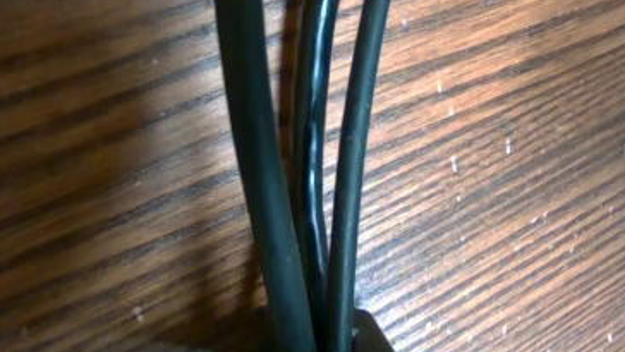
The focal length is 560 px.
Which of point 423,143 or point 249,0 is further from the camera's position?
point 423,143

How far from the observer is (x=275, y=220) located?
73mm

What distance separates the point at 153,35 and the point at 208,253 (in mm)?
34

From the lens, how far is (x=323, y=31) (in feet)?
0.260

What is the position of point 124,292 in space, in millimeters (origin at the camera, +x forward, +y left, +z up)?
(84, 28, -17)

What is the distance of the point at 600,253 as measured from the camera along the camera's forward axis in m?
0.128

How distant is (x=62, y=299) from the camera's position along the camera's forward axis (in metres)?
0.081

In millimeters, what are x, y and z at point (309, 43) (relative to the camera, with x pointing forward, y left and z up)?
(80, 0, 19)

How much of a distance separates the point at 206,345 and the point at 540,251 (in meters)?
0.072

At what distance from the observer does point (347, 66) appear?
3.39 inches

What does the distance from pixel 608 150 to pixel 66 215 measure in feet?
0.349

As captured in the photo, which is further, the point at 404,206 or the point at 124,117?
the point at 404,206

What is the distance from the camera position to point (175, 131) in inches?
3.11

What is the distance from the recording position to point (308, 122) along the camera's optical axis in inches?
3.29

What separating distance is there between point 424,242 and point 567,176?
0.119 feet

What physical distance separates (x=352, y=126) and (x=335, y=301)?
0.026 meters

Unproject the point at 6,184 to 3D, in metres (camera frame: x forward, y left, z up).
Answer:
(0.073, 0.039, -0.001)

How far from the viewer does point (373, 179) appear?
0.095 metres

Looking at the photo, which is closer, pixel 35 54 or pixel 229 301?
pixel 35 54

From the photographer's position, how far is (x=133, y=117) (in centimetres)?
7.6
